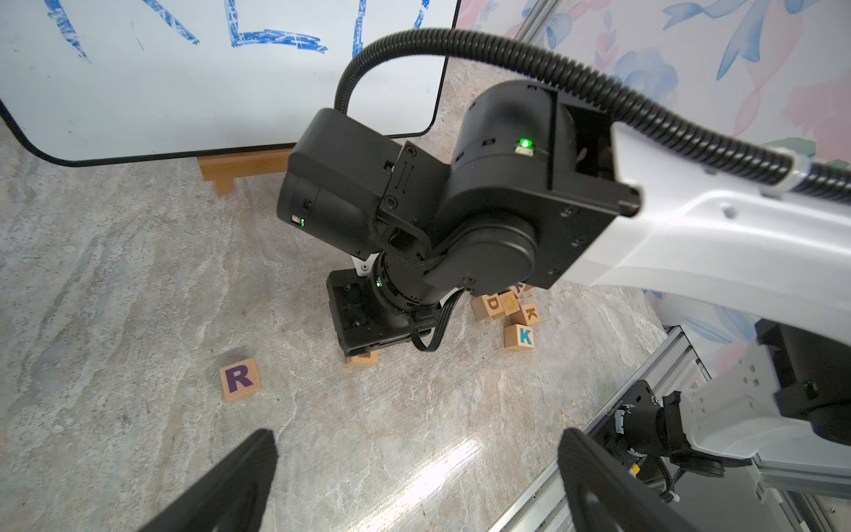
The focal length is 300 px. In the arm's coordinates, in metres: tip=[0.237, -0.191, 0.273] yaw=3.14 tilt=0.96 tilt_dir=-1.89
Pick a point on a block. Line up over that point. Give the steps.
Block: at (240, 375)
Where the gripper would land: (320, 422)
Gap right in the image ≈ -0.080 m
Gap up in the image ≈ 0.039 m
Image right, in the arm's axes = (cos(yaw), sin(yaw)) = (cos(3.14), sin(3.14)) = (-1.000, 0.002)
Image up, in the arm's axes = (-sin(yaw), cos(yaw)) = (-0.002, -1.000)
Move = gap right × image right + gap up × image up = -0.080 × (-1.000, 0.002) + 0.039 × (-0.002, -1.000) = (0.080, -0.039) m
New position = tip + move = (0.237, -0.191) + (0.080, -0.039) = (0.317, -0.230) m
Length of the move = √(0.080² + (-0.039)²) = 0.089 m
Lined up before the move (within 0.02 m)? 0.089 ≥ 0.02, so no
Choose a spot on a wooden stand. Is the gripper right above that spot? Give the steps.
Wooden stand: at (255, 163)
Where the gripper would land: (320, 422)
Gap right in the image ≈ -0.105 m
Gap up in the image ≈ 0.243 m
Image right, in the arm's axes = (cos(yaw), sin(yaw)) = (cos(3.14), sin(3.14)) = (-1.000, 0.002)
Image up, in the arm's axes = (-sin(yaw), cos(yaw)) = (-0.002, -1.000)
Move = gap right × image right + gap up × image up = -0.105 × (-1.000, 0.002) + 0.243 × (-0.002, -1.000) = (0.105, -0.243) m
New position = tip + move = (0.237, -0.191) + (0.105, -0.243) = (0.342, -0.434) m
Length of the move = √(0.105² + (-0.243)²) = 0.265 m
Lined up (within 0.02 m)? 0.265 ≥ 0.02, so no
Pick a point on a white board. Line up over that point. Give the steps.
White board: at (131, 80)
Where the gripper would land: (320, 422)
Gap right in the image ≈ -0.195 m
Gap up in the image ≈ 0.247 m
Image right, in the arm's axes = (cos(yaw), sin(yaw)) = (cos(3.14), sin(3.14)) = (-1.000, 0.002)
Image up, in the arm's axes = (-sin(yaw), cos(yaw)) = (-0.002, -1.000)
Move = gap right × image right + gap up × image up = -0.195 × (-1.000, 0.002) + 0.247 × (-0.002, -1.000) = (0.195, -0.247) m
New position = tip + move = (0.237, -0.191) + (0.195, -0.247) = (0.432, -0.438) m
Length of the move = √(0.195² + (-0.247)²) = 0.315 m
Lined up before the move (within 0.02 m)? 0.315 ≥ 0.02, so no
